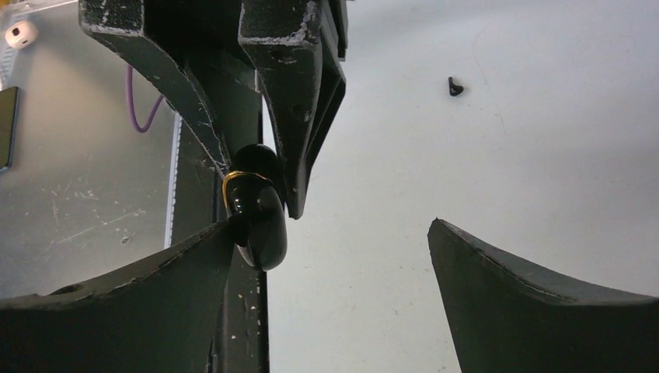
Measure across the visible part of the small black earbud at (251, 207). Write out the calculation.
Actual size: about 2.4 cm
Opposite edges: (226, 209), (284, 206)
Apparent size = sqrt((284 - 226)^2 + (209 - 206)^2) = 58 px
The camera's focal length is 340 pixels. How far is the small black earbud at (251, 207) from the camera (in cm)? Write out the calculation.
Depth = focal length * actual size / apparent size = 340 * 2.4 / 58 = 14.1 cm
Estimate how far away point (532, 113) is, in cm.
40.8
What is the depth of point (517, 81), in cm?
42.5
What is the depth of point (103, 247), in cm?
44.7
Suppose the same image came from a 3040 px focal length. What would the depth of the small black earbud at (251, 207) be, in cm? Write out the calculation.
Depth = focal length * actual size / apparent size = 3040 * 2.4 / 58 = 125.8 cm
